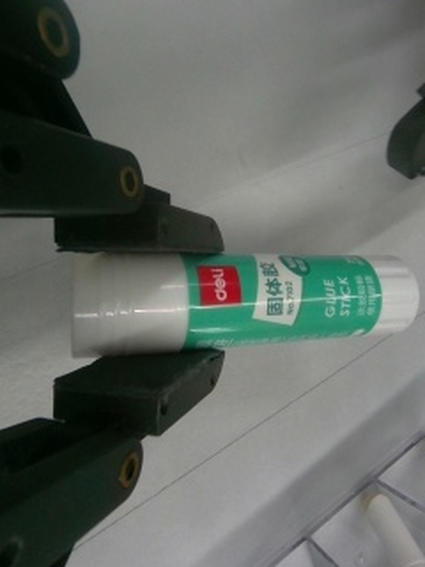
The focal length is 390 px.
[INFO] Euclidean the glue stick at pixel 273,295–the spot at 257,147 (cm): 9.7
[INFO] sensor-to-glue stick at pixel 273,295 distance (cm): 8.3
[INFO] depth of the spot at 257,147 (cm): 15.9
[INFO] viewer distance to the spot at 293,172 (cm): 16.7
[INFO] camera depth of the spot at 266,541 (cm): 16.2
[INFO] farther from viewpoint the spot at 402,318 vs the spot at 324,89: spot at 324,89
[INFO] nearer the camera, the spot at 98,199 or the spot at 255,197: spot at 98,199
